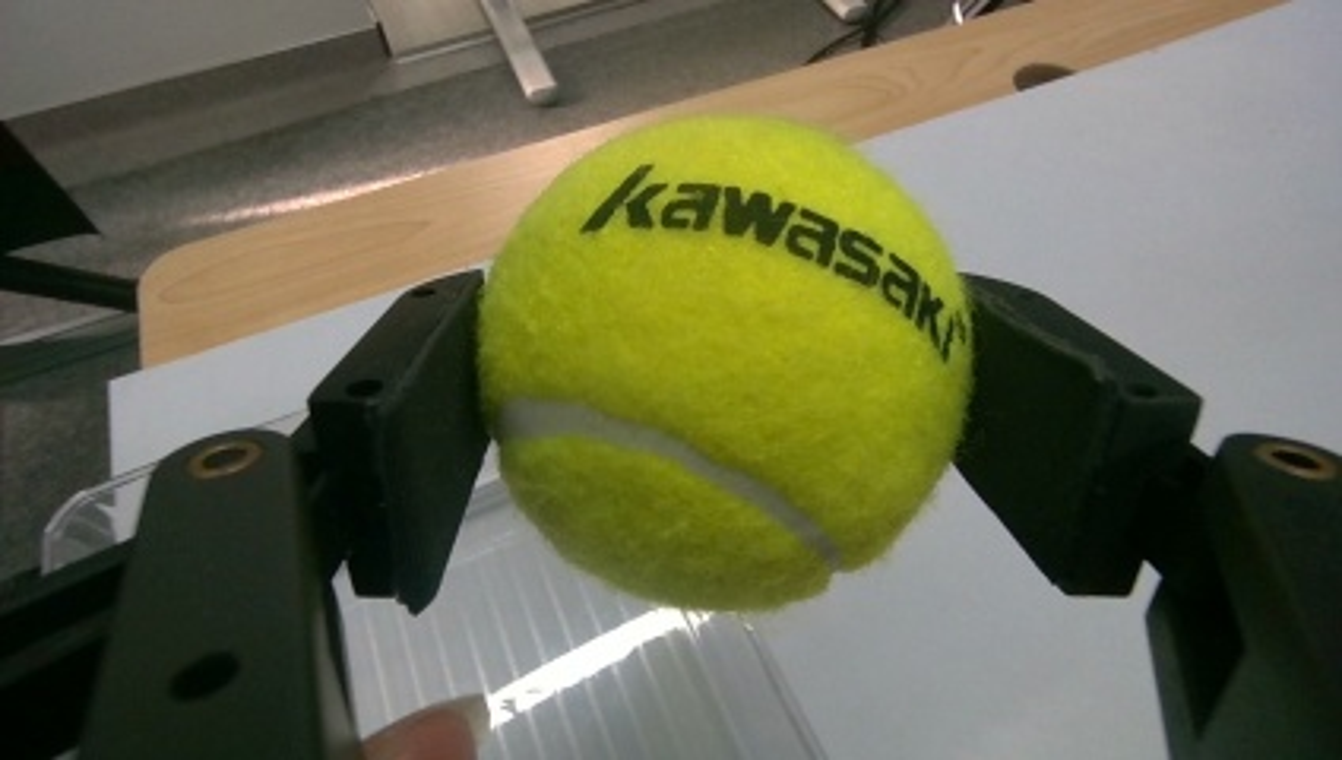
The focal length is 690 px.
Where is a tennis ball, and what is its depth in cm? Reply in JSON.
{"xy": [723, 308], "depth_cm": 7.7}
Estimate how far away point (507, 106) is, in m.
1.485
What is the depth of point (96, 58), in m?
1.369
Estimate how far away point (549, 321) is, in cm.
8.4
